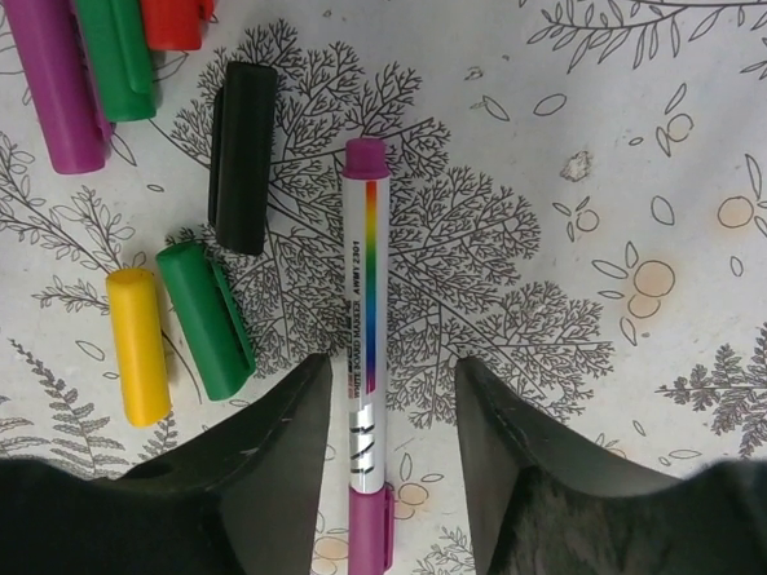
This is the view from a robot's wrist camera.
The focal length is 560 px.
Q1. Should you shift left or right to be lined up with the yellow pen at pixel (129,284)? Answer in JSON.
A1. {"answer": "left"}

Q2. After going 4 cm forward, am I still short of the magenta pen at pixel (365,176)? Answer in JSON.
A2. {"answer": false}

